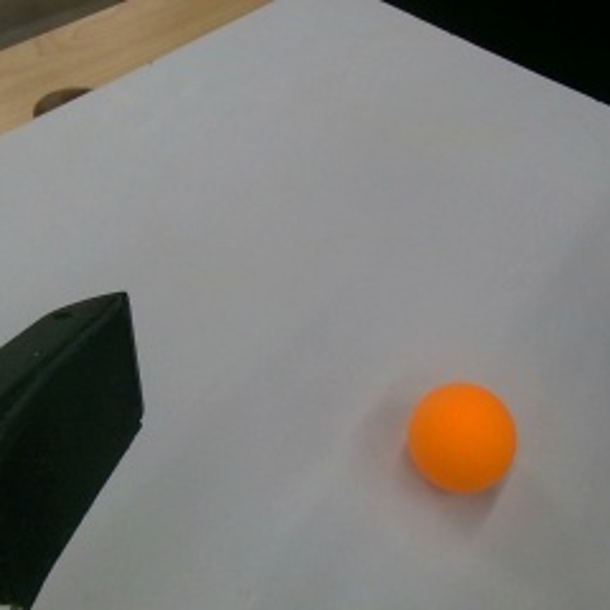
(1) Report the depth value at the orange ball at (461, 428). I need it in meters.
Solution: 0.193
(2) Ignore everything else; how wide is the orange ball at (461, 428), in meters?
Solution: 0.037
